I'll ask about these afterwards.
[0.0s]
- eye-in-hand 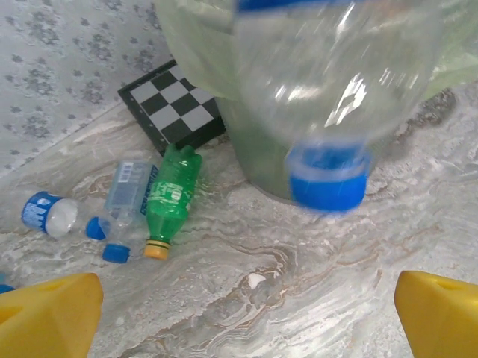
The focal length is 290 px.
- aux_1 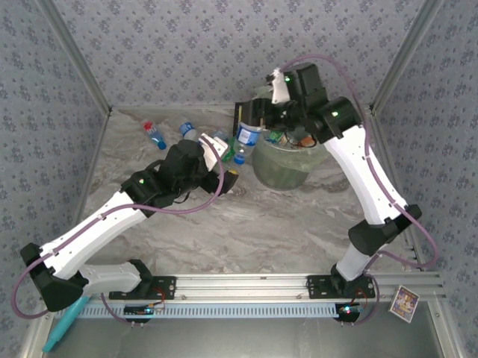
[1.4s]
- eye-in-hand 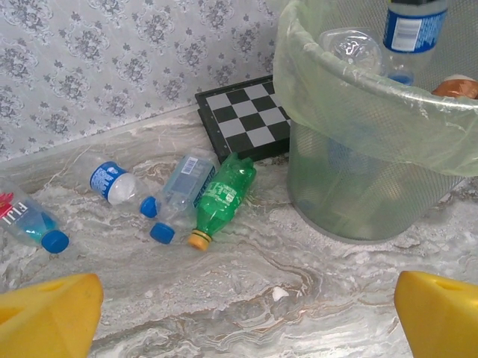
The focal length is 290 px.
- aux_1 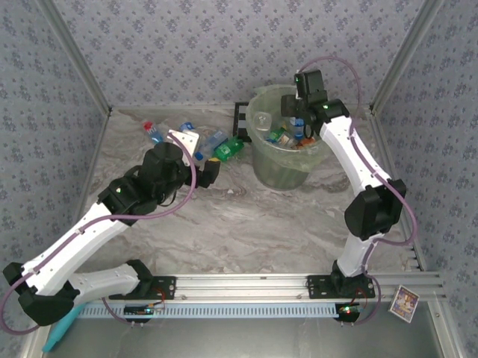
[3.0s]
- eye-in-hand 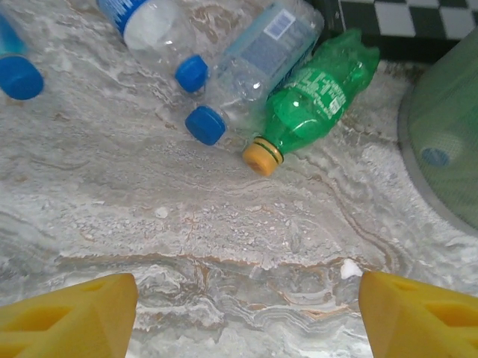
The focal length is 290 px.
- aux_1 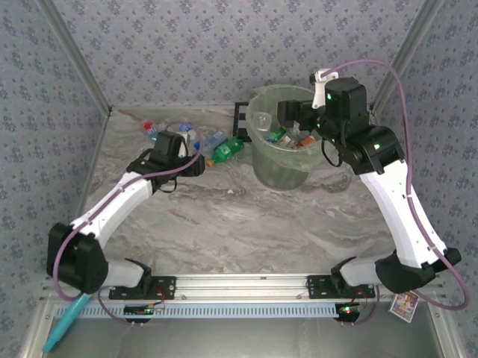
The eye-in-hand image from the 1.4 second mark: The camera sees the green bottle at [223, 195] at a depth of 425 mm.
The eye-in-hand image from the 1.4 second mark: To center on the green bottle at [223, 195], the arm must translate left.
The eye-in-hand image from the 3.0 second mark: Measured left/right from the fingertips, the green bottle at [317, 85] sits 59 mm to the right.
